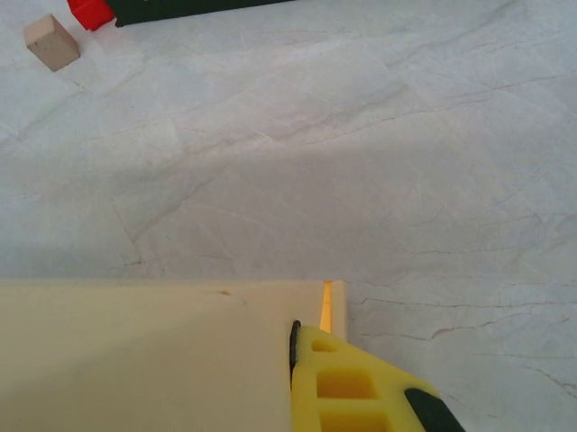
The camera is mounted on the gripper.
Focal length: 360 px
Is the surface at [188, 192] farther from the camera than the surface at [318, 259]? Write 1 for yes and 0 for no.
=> 1
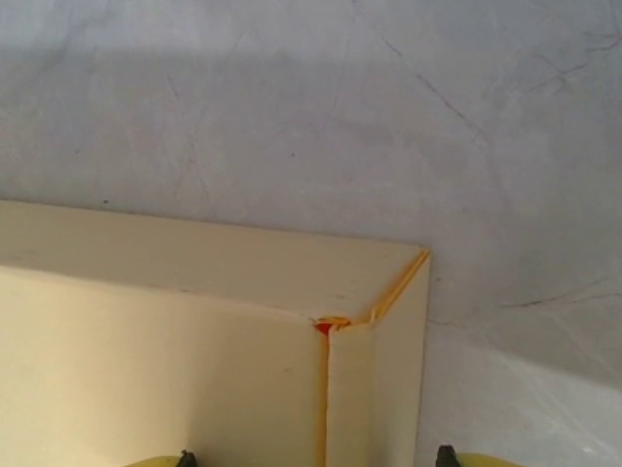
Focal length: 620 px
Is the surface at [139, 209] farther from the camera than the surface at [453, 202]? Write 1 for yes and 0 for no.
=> 1
